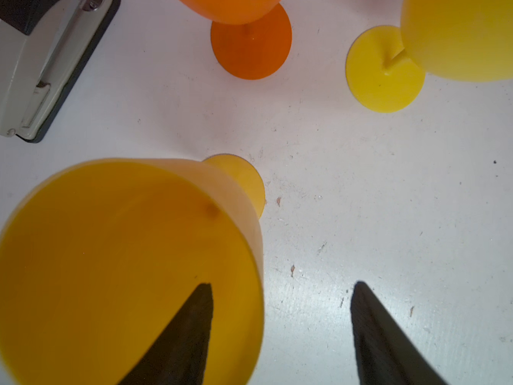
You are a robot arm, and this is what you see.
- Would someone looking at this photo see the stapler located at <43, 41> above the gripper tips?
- Yes.
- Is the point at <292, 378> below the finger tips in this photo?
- Yes.
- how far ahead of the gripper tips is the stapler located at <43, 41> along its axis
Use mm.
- 156mm forward.
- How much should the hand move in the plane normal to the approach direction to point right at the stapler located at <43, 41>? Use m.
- Shift 0.180m left and 0.073m up.
